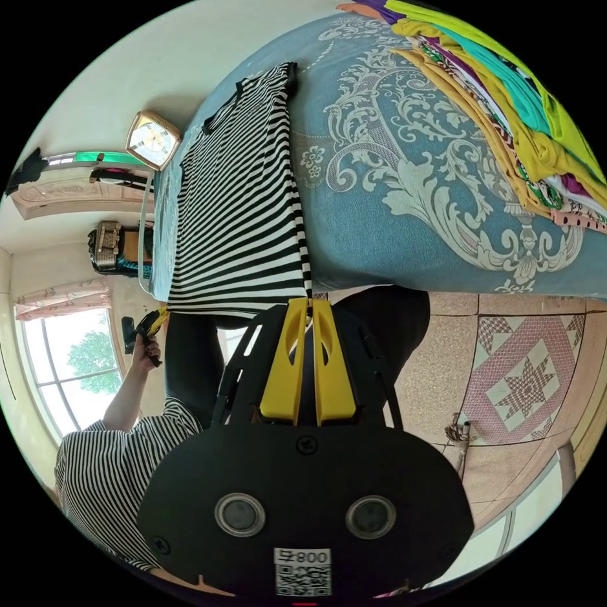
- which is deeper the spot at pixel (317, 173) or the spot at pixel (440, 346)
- The spot at pixel (440, 346)
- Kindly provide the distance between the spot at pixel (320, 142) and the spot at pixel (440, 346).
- ~954 mm
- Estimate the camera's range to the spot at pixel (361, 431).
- ~47 mm
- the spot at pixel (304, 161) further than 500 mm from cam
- Nope
